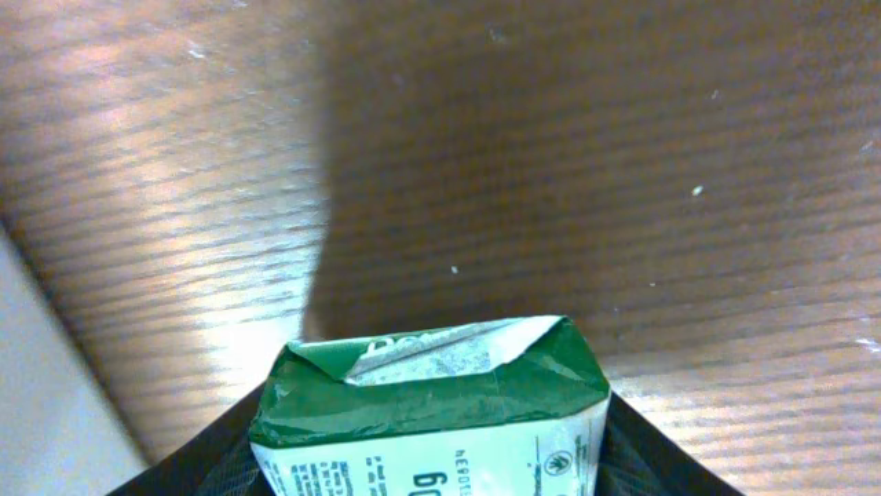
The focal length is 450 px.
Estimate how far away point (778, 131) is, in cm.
7.9
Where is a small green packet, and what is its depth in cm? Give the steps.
Location: (450, 411)
Endpoints: (259, 405), (607, 405)
Span in the image = 607 - 259 = 348 px
True span ≈ 5.4 cm
Distance from the camera = focal length × true span / span in the image = 450 × 5.4 / 348 = 7.0 cm
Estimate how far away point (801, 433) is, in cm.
10.0
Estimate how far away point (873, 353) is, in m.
0.09
